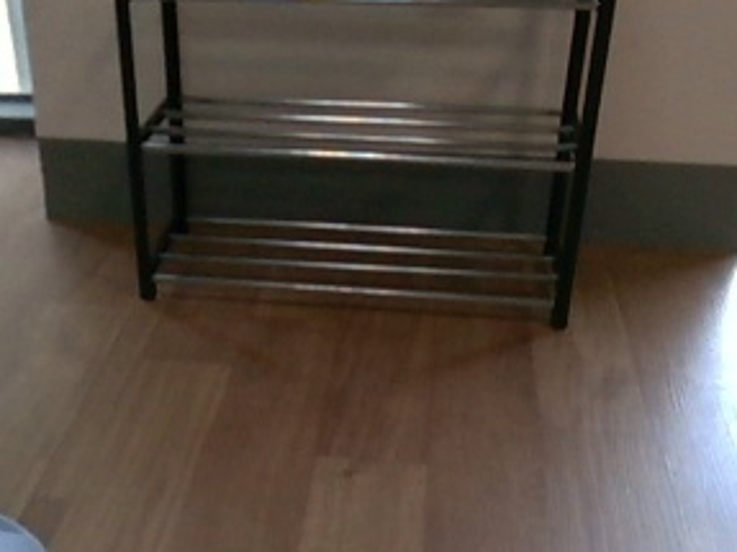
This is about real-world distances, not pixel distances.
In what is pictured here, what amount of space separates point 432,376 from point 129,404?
33.2cm

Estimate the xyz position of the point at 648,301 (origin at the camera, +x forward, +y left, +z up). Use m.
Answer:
(1.327, -0.349, -0.035)

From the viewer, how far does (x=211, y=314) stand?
4.047 feet

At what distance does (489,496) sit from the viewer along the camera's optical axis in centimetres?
94.3

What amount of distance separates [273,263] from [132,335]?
0.24 m

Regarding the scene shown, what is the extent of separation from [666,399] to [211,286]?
22.01 inches

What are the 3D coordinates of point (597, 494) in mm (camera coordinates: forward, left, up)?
(957, -211, -204)

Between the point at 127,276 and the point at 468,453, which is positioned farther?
the point at 127,276

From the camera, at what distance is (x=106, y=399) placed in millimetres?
1050

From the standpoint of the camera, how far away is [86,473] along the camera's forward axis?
0.94 meters

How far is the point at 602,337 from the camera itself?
4.057 ft

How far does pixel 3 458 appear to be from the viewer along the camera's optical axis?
94.7 centimetres

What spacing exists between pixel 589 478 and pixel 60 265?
73.6 cm

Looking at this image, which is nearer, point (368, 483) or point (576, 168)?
point (368, 483)

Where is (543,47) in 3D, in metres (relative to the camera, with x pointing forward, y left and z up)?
(1.303, -0.208, 0.273)

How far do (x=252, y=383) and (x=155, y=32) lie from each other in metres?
0.49

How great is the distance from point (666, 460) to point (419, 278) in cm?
44.7

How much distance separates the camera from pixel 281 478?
0.95 m

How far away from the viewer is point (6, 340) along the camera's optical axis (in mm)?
1146

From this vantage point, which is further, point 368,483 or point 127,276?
point 127,276

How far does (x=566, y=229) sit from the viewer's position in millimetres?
1262
